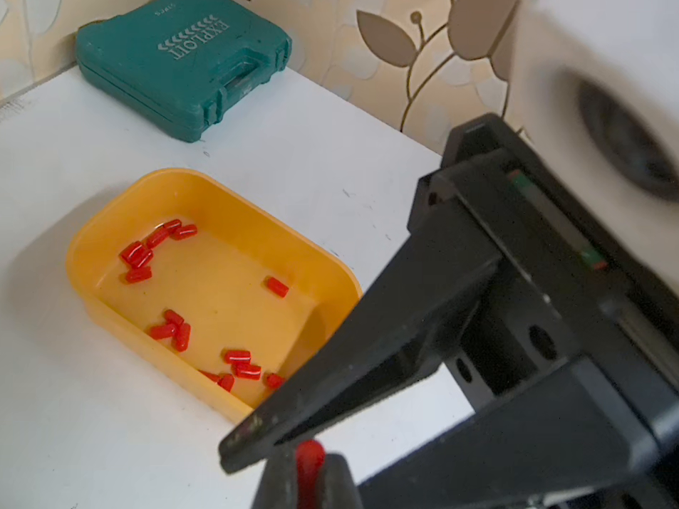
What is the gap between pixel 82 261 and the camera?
39.3cm

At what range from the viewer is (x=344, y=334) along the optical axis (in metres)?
0.125

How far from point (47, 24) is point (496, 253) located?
2.072ft

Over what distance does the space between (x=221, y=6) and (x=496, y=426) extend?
706 millimetres

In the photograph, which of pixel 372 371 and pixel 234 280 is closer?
pixel 372 371

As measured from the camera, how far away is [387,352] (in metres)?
0.123

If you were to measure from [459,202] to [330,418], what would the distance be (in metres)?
0.064

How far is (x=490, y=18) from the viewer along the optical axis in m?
0.634

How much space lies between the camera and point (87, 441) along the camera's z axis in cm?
36.7

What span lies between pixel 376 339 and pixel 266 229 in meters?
0.358

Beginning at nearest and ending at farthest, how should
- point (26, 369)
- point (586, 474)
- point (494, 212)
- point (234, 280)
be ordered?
1. point (586, 474)
2. point (494, 212)
3. point (26, 369)
4. point (234, 280)

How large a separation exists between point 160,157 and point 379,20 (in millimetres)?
382

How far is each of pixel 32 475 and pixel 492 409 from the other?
1.209 ft

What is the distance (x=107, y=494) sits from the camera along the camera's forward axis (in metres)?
0.354

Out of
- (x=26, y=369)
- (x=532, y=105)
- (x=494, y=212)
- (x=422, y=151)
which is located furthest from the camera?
(x=422, y=151)

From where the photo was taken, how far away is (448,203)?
13.1 cm

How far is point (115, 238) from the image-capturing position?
43.4 cm

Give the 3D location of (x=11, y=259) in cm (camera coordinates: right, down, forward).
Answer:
(-30.3, 0.3, 42.2)

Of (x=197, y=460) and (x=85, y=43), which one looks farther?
(x=85, y=43)

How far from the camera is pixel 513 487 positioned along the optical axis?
0.099 m

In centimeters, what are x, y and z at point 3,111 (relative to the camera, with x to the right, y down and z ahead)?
(-38.6, -15.4, 50.9)

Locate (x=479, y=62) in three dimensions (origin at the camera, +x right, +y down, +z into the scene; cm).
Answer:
(19.7, -26.0, 67.5)

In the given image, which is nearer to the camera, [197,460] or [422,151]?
[197,460]
